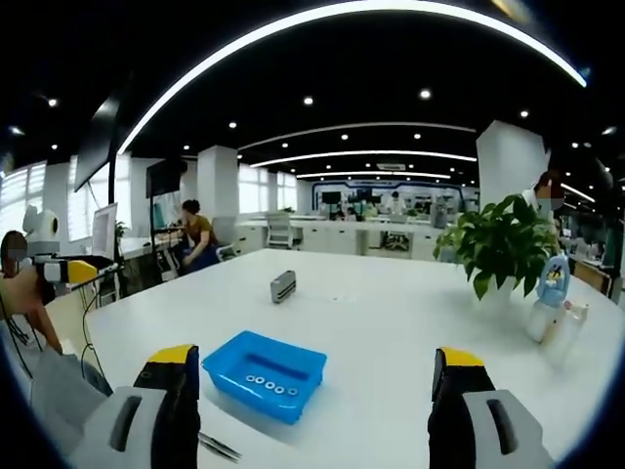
The surface at (400, 196) is how far from the camera? No need to be exact. 5.0 m
What is the direct line distance between the surface at (447, 152) and the surface at (286, 273)? No need to be exact. 4.9 m
Depth reading at the surface at (207, 178)? No need to be exact. 3.4 m
How much more depth does the surface at (366, 214) have than the surface at (427, 365)? No need to be exact. 5.0 m
Is it the case that the surface at (447, 152) lies farther from the camera than the surface at (193, 372)? Yes
Where along the depth axis is the surface at (286, 273), counting from the camera? No need to be exact. 0.6 m
how far is it the surface at (427, 365) to the surface at (193, 372)
No need to be exact. 0.4 m
